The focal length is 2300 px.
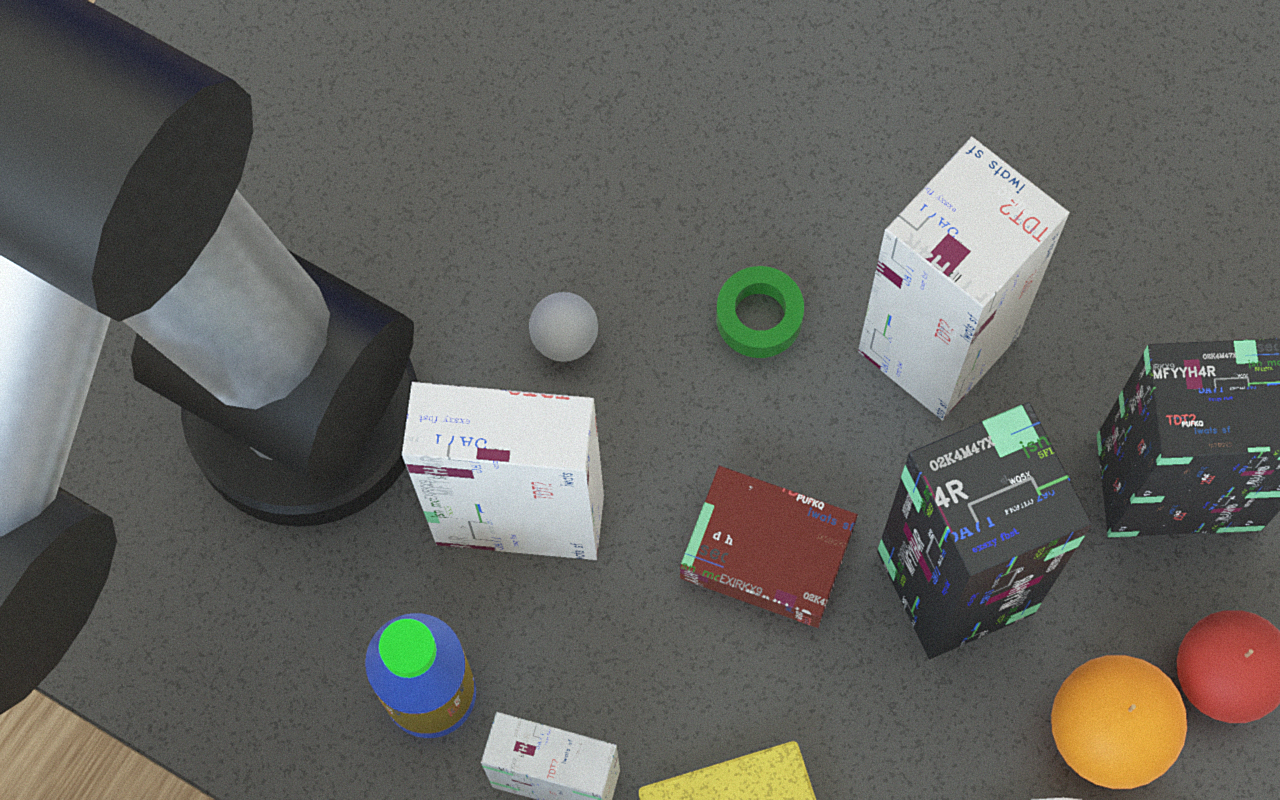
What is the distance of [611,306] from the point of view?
4.767 ft

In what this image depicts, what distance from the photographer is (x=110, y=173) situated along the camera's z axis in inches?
34.71

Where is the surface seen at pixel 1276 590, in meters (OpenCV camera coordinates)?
(0.384, 0.115, 1.388)

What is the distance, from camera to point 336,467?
1329 millimetres

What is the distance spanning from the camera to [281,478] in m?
1.383

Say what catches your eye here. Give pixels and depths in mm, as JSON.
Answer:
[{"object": "ball", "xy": [563, 326], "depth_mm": 1405}]

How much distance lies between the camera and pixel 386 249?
1.467 metres

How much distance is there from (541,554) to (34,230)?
0.555 metres

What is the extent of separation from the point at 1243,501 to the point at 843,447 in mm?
242

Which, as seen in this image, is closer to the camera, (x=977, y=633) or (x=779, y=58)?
(x=977, y=633)

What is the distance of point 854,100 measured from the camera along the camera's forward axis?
149.6 centimetres

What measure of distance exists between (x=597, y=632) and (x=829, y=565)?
0.145 m

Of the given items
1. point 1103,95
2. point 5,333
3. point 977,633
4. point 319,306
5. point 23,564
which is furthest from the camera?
point 1103,95

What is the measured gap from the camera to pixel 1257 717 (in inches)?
52.32

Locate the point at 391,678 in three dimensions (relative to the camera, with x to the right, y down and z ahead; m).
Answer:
(-0.137, 0.154, 1.270)

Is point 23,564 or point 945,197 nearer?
point 23,564

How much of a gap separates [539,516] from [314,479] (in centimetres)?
12.9

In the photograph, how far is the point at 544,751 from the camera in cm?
127.6
